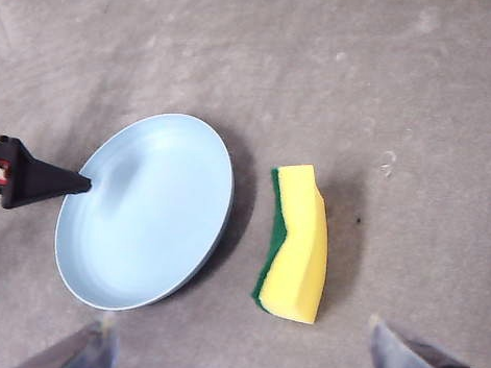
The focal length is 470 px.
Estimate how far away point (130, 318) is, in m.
0.427
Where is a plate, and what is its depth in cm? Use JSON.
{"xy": [136, 236], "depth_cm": 45.5}
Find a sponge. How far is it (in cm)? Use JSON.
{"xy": [291, 283], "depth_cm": 30.2}
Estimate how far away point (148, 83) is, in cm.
54.5
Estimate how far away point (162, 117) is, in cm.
47.8
